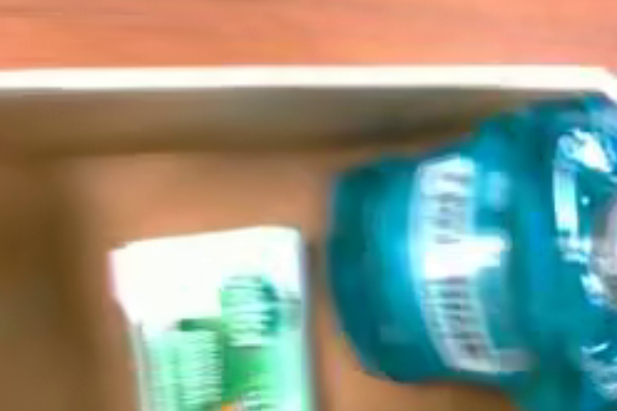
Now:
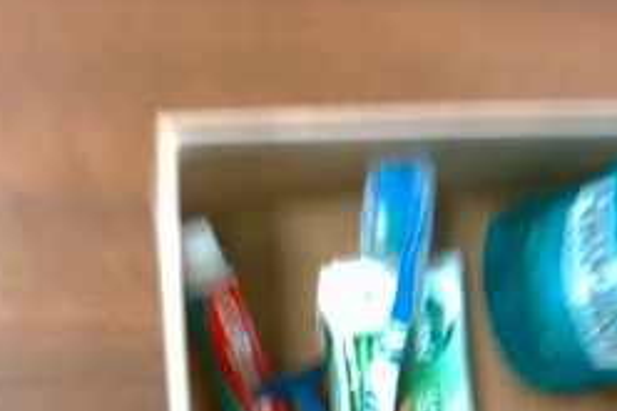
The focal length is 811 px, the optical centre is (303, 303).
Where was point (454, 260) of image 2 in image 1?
[288, 230]
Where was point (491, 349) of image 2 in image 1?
[332, 329]
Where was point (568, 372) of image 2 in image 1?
[417, 362]
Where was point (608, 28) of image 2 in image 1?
out of view
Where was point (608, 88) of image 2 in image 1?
[469, 23]
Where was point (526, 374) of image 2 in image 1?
[370, 357]
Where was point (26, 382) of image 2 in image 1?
out of view
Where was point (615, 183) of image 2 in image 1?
[474, 156]
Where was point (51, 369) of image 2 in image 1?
out of view
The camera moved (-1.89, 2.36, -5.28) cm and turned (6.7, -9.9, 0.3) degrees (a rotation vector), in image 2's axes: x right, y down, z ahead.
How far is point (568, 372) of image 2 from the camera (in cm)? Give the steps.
In image 1: (417, 362)
Lens distortion: small
Without the rotation = (417, 362) rotated by (-6.7, 9.9, -0.3) degrees = (569, 462)
Shift in y = 462 - 372 = 90 px
Pixels from centre = 462 - 303 = 159 px
Depth = (focal length * move down - pixels from centre * move ahead) / shift = (811 * 2.36 - 159 * (-5.28)) / 90 = (1913.96 - (-839.52)) / 90 = 2753.48 / 90 = 30.6 cm
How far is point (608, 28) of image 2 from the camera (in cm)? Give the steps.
In image 1: out of view, so can't triangulate
Depth: about 37.5 cm
